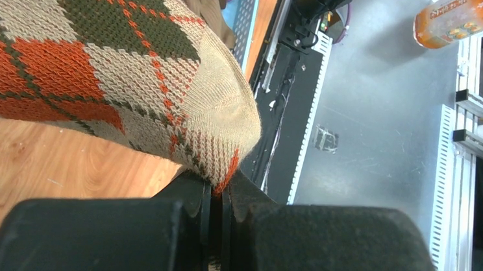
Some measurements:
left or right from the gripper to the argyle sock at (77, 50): left
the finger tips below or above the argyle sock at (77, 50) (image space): below
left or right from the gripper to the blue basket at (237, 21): right
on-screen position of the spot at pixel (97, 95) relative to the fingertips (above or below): above
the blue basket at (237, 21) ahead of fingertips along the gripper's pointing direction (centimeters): 36.8
